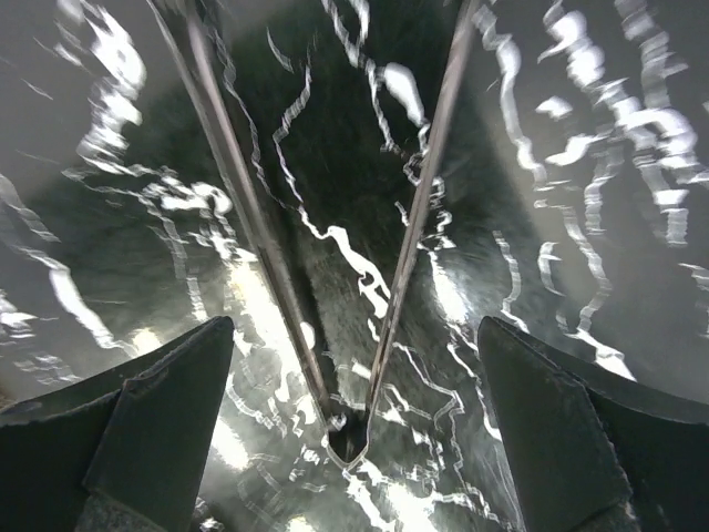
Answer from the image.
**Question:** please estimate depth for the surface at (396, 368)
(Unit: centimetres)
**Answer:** 23.2 cm.

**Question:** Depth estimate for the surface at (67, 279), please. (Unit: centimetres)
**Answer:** 22.5 cm.

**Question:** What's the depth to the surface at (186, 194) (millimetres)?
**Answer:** 207 mm.

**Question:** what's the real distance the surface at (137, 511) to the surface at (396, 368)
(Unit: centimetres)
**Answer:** 15.9 cm.

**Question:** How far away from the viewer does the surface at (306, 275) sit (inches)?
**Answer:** 8.6 in.

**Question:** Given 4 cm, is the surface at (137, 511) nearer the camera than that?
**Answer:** No.

